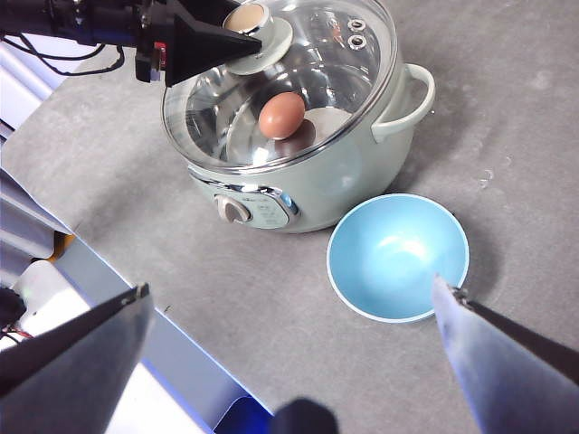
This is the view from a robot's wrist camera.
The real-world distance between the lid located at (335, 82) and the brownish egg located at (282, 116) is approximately 90 mm.
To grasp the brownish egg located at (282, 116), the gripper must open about 48 mm.
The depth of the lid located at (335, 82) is 477 mm.
